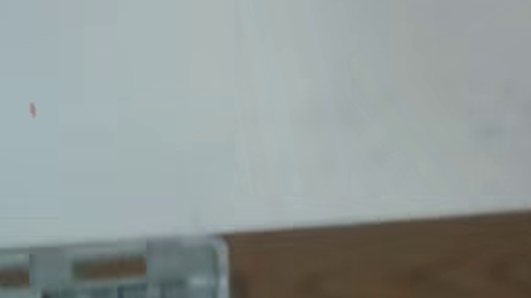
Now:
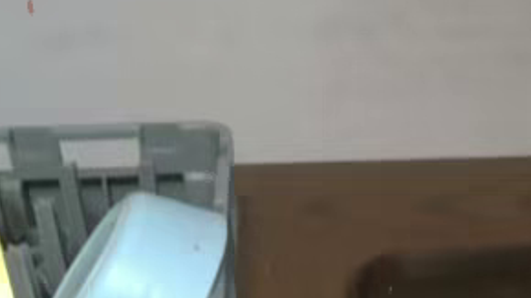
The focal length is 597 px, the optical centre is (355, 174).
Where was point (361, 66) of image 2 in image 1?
[344, 146]
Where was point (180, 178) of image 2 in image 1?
[183, 283]
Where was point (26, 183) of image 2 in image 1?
[46, 296]
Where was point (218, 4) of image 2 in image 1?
[208, 100]
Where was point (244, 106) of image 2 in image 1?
[236, 185]
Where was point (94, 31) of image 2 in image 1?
[93, 129]
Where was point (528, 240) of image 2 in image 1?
out of view
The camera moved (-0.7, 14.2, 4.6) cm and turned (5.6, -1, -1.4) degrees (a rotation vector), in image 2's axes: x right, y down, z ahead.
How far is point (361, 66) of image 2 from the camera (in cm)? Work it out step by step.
Same point in image 1: (344, 146)
Lens distortion: small
Corrected for the turn = (344, 146) rotated by (-5.6, 1, 1.4) degrees = (354, 204)
Shift in y = 204 − 66 = 138 px
Pixels from centre = 204 − 174 = 30 px
Depth = (focal length × move down − pixels from centre × move ahead) / shift = (597 × 14.2 − 30 × 4.6) / 138 = (8477.4 − 138) / 138 = 8339.4 / 138 = 60.4 cm
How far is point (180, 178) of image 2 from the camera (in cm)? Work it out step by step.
Same point in image 1: (183, 283)
Lens distortion: small
Corrected for the turn = (183, 283) rotated by (-5.6, 1, 1.4) degrees = (187, 340)
Shift in y = 340 − 178 = 162 px
Pixels from centre = 340 − 174 = 166 px
Depth = (focal length × move down − pixels from centre × move ahead) / shift = (597 × 14.2 − 166 × 4.6) / 162 = (8477.4 − 763.6) / 162 = 7713.8 / 162 = 47.6 cm
